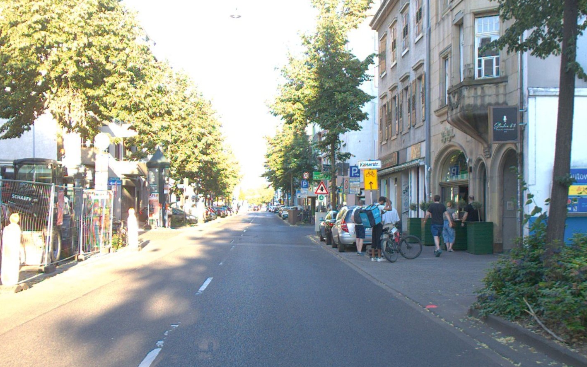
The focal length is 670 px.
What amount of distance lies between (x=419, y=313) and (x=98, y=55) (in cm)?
1649

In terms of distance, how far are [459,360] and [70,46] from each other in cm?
1875

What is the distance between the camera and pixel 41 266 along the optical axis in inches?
617

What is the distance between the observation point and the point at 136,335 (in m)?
7.92

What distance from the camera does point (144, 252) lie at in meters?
23.2

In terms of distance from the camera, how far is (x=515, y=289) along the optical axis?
884 cm

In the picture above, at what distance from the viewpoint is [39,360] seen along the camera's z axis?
6664 millimetres

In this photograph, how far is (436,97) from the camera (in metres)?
28.1

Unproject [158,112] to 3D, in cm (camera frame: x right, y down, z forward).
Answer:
(-504, -251, 2477)

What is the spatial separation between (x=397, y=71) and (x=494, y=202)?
1570cm

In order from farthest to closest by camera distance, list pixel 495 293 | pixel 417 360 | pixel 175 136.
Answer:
pixel 175 136, pixel 495 293, pixel 417 360

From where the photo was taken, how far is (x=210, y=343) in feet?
24.3

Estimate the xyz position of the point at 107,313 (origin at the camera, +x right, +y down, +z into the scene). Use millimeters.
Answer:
(-2724, 1805, 9657)

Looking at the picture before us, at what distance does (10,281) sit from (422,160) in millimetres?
20696

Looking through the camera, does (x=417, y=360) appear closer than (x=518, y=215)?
Yes

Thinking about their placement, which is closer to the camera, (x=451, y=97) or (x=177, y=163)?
(x=451, y=97)

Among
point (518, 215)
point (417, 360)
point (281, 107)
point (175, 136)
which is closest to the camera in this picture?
point (417, 360)

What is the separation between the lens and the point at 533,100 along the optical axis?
18.8 metres

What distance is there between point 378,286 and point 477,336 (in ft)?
18.0

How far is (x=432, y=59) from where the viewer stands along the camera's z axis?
94.7 ft

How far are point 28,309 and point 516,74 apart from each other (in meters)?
15.3

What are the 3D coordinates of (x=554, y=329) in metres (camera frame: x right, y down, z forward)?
(2.91, 1.55, 7.50)
